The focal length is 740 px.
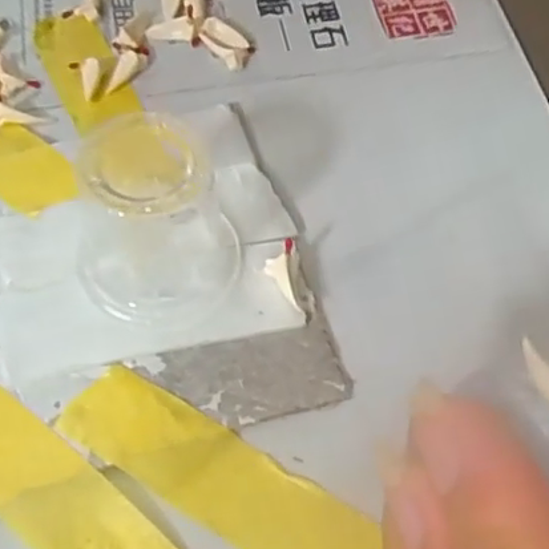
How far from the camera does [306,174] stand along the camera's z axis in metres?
0.199

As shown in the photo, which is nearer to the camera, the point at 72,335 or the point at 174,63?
the point at 72,335

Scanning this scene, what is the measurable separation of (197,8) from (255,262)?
0.302 ft

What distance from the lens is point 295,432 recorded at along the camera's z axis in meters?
0.160

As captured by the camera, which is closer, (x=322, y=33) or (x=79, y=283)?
(x=79, y=283)

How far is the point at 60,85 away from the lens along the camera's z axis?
0.210 metres

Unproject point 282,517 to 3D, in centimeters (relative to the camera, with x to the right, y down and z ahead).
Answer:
(0.2, 5.0, 15.1)

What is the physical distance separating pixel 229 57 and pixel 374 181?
5.6cm

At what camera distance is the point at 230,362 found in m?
0.165

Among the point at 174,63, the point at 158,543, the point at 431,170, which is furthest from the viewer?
the point at 174,63

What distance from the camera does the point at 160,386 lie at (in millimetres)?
160

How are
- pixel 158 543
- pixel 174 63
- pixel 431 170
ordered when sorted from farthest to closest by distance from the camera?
pixel 174 63 → pixel 431 170 → pixel 158 543

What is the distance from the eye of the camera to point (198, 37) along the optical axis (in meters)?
0.218

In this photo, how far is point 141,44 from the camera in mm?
218

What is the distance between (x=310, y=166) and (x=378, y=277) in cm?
3.8

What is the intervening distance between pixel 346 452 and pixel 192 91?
111 millimetres

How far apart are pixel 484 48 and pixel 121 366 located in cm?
14.0

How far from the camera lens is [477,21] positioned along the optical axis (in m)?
0.227

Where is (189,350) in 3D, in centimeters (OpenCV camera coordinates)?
(-1.9, 1.7, 16.5)

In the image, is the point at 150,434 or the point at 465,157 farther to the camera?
the point at 465,157

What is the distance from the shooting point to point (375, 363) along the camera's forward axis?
6.66 inches

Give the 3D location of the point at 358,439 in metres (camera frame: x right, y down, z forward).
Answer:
(0.018, 0.035, 0.159)
